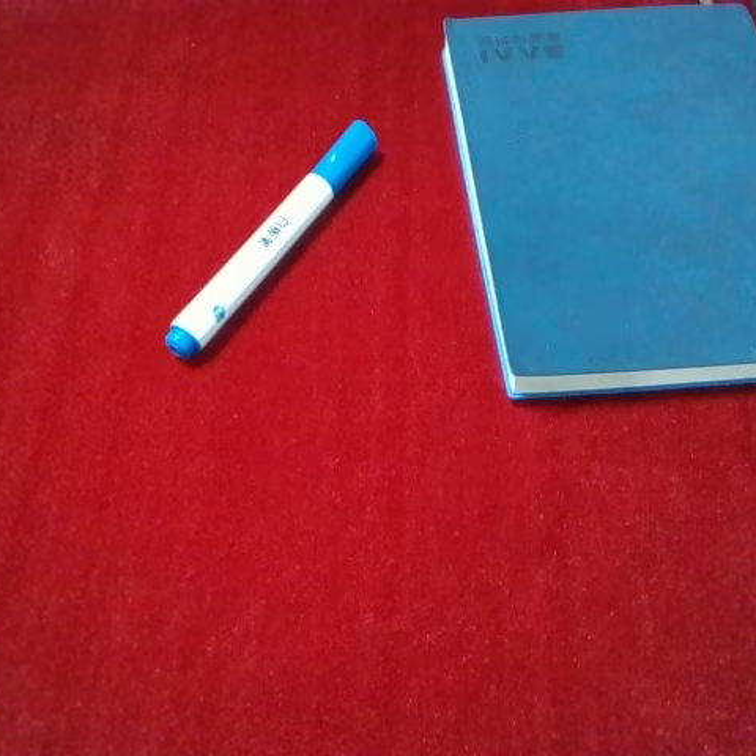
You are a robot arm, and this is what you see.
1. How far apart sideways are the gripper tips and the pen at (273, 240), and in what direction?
Left 3.0 centimetres
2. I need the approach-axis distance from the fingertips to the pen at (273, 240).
29.6 centimetres
